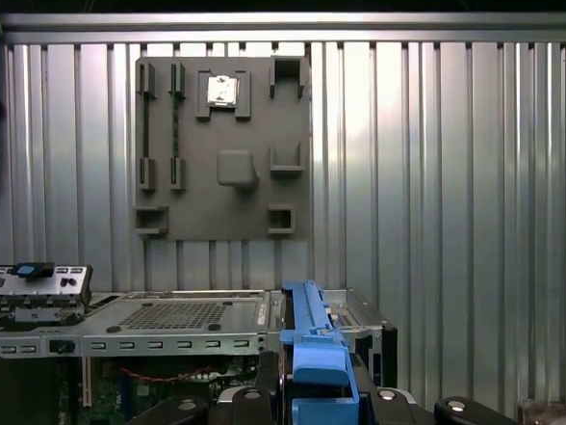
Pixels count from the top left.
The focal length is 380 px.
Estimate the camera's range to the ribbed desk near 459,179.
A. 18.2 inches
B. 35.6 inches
A
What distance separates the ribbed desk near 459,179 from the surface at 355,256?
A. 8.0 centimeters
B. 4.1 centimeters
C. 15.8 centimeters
C
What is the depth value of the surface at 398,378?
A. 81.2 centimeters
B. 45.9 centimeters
B
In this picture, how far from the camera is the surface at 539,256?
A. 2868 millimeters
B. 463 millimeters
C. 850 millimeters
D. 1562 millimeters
B
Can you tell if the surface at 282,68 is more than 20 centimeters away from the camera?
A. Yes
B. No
A
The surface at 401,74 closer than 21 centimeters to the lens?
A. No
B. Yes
A
